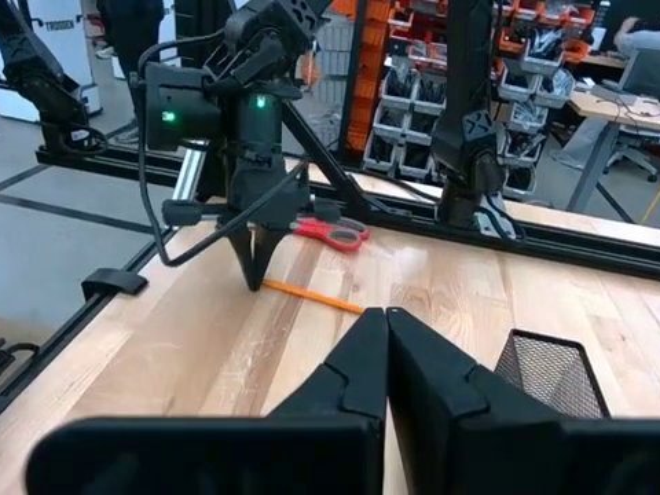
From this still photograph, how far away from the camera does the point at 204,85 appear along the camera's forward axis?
0.417 meters

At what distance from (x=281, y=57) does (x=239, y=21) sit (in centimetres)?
4.6

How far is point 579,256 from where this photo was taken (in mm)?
609

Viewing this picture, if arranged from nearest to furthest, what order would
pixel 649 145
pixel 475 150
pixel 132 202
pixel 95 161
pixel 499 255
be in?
pixel 475 150
pixel 499 255
pixel 95 161
pixel 132 202
pixel 649 145

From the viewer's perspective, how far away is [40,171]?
2.411 m

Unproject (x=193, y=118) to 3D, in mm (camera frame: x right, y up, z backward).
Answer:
(-128, 121, -422)

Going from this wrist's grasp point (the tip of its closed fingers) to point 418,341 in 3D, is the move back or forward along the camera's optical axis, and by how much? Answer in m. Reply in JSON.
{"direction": "back", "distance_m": 0.027}

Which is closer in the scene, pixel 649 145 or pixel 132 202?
pixel 132 202

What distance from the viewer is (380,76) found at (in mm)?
2242

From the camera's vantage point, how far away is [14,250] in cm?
181.1

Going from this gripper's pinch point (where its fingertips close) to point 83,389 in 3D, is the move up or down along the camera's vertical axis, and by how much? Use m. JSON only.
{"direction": "down", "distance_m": 0.095}

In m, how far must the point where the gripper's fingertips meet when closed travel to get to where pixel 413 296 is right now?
0.415

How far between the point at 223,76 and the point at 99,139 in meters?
0.378

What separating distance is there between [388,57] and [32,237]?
1807 millimetres

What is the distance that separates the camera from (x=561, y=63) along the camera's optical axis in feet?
6.048

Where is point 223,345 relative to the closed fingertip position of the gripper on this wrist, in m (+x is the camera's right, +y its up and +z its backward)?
(-0.111, -0.072, -0.305)

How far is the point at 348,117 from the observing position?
242.7 cm

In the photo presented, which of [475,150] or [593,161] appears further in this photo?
[593,161]

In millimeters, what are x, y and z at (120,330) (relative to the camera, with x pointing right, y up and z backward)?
(-194, -77, -416)

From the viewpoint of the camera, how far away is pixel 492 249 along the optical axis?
624 mm

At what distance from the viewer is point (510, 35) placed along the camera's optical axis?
72.77 inches

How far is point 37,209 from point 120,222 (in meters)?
0.385

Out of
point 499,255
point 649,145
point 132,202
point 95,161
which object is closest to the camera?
point 499,255

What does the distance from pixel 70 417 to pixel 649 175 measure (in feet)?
13.101

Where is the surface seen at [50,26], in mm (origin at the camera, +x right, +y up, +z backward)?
(-1701, 1343, -2728)

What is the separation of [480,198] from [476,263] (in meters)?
0.098

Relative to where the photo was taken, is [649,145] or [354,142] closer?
[354,142]
